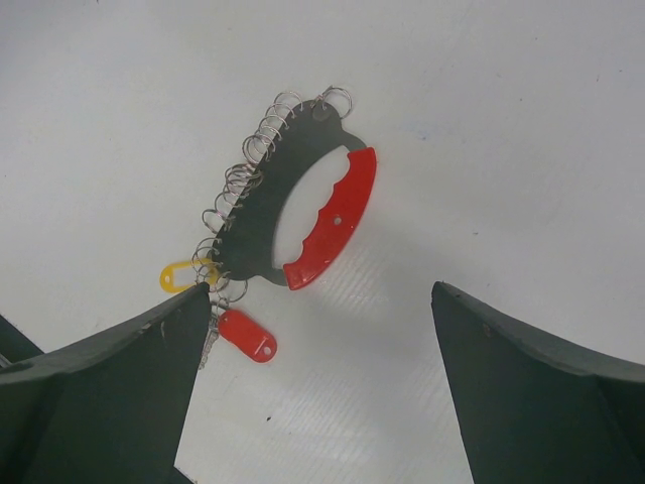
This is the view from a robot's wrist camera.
(1) To bring the red tag at <238, 328> toward the red curved clip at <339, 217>, should the gripper drag it rightward in the image?
Solution: yes
(2) If the image is turned a quarter turn clockwise, does the red curved clip end up higher or lower than the yellow tag at <166, 279>?
Solution: lower
